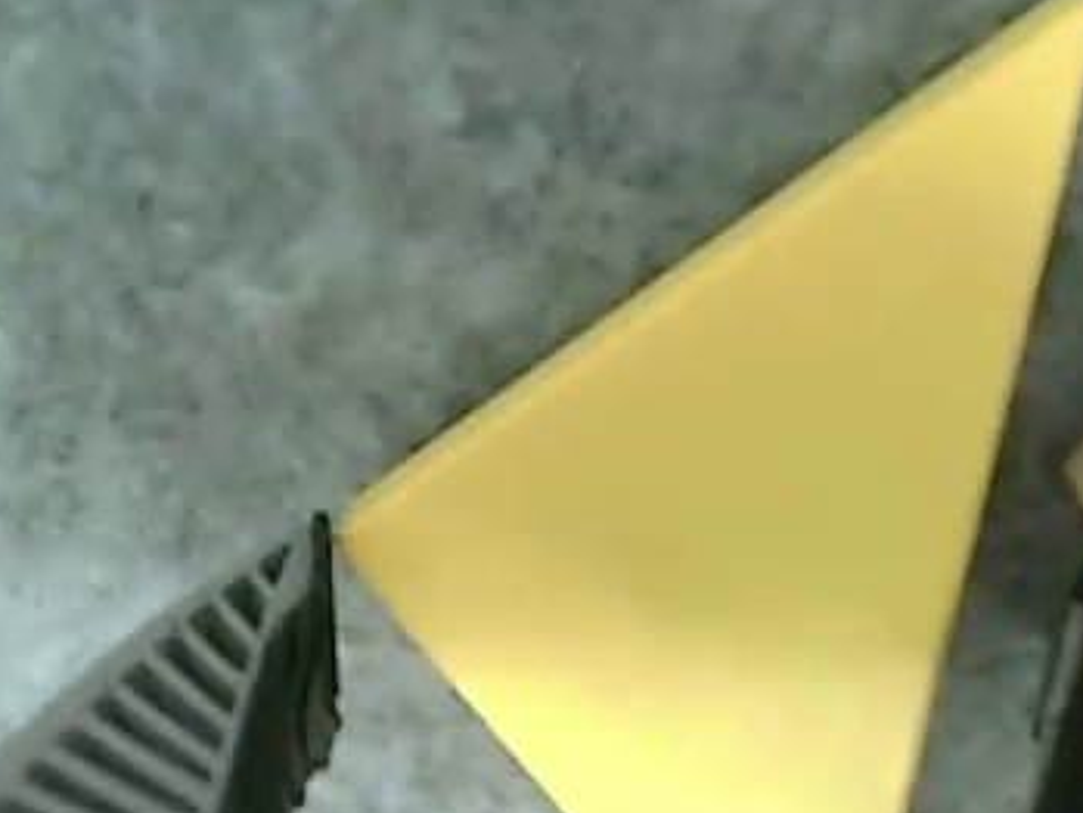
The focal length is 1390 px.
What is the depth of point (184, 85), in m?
0.13
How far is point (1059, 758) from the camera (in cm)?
9.6
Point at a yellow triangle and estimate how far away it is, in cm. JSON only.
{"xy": [761, 541], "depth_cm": 12.9}
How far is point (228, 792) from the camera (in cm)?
9.5
